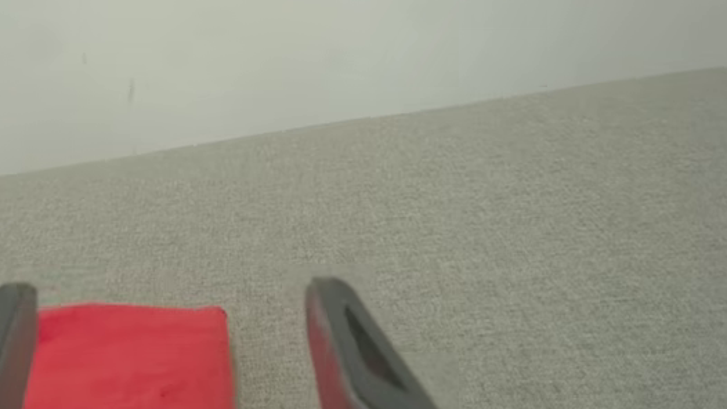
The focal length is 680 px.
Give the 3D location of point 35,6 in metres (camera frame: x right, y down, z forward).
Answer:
(-0.270, -0.169, 0.536)

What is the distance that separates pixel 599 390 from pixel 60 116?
1.671 feet

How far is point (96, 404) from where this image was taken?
0.178 metres

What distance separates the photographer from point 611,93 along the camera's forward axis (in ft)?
1.529

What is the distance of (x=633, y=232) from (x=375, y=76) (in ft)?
1.114

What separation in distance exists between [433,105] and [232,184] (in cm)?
29.0

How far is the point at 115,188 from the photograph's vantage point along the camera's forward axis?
377 mm

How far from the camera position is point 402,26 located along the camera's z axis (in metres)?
0.589

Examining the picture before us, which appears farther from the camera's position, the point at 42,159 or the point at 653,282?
the point at 42,159

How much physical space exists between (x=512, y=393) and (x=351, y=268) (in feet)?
0.280

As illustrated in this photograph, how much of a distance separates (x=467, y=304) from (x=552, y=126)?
0.181 m

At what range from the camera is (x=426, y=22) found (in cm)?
58.9

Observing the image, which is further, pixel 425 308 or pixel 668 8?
pixel 668 8

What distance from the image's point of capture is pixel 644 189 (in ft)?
1.091

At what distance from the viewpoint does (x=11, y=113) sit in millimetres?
569

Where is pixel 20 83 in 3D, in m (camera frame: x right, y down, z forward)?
(-0.299, -0.111, 0.559)

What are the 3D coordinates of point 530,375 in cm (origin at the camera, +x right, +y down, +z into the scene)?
(5.2, 5.5, 23.1)

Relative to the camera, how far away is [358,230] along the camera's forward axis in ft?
1.017

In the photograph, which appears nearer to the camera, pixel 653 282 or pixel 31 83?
pixel 653 282

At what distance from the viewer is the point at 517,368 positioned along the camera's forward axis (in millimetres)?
233

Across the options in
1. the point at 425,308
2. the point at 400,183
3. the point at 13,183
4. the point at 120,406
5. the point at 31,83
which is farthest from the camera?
the point at 31,83

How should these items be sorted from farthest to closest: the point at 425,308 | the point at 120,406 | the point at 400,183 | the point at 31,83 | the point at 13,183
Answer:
the point at 31,83
the point at 13,183
the point at 400,183
the point at 425,308
the point at 120,406

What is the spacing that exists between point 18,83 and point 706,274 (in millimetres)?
526
